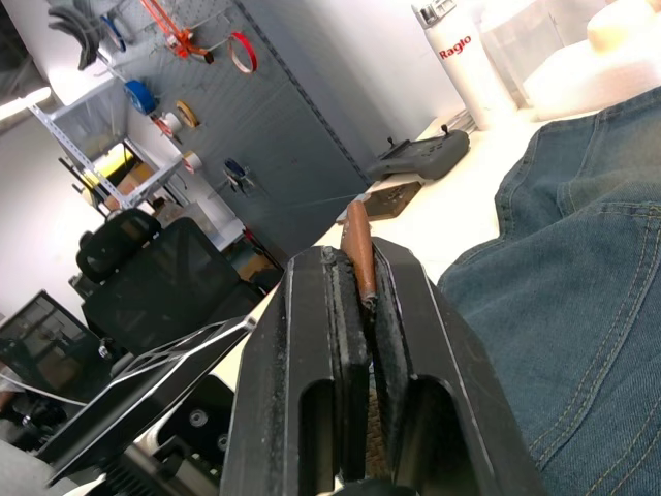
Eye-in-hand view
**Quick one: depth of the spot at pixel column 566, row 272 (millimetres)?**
286 mm

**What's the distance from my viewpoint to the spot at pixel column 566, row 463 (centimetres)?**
19.7 cm

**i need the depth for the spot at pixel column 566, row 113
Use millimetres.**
483 mm

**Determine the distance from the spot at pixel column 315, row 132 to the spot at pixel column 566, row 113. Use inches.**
22.0 in

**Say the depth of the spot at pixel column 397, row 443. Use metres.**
0.064 m

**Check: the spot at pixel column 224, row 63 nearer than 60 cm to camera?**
no

